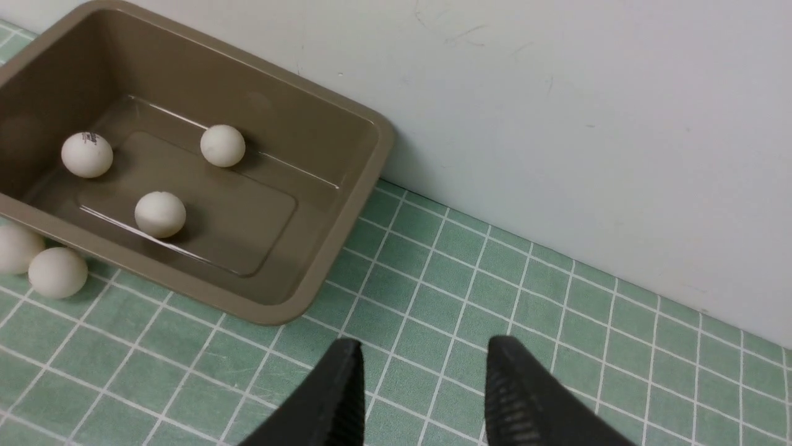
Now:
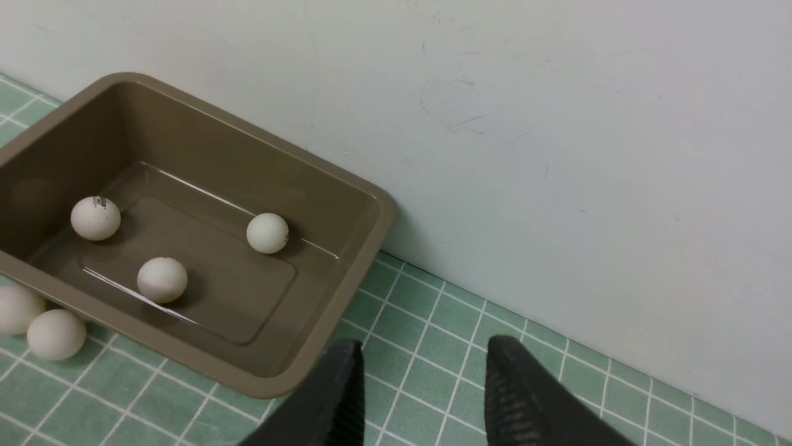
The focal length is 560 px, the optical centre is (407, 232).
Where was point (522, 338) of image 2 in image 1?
[528, 261]
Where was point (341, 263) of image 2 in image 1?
[342, 193]
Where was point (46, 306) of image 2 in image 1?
[45, 244]
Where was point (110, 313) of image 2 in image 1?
[107, 247]
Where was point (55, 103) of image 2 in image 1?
[33, 36]
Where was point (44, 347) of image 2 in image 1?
[47, 285]
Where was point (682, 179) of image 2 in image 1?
[693, 85]
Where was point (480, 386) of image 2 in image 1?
[487, 309]
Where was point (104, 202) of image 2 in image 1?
[94, 137]
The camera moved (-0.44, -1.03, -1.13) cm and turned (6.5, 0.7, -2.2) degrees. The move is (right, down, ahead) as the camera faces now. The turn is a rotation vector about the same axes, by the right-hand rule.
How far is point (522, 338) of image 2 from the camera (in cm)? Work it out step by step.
In image 1: (528, 261)
Lens distortion: small
With the camera's turn undone = (528, 261) rotated by (-6.5, -0.7, 2.2) degrees = (520, 330)
Disparity in y = 330 - 338 = -8 px, too small to triangulate
Depth ~ 59.3 cm
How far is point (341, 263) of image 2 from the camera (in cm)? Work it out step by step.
In image 1: (342, 193)
Lens distortion: small
With the camera's turn undone = (342, 193) rotated by (-6.5, -0.7, 2.2) degrees = (335, 254)
Disparity in y = 254 - 263 = -9 px, too small to triangulate
Depth ~ 57.7 cm
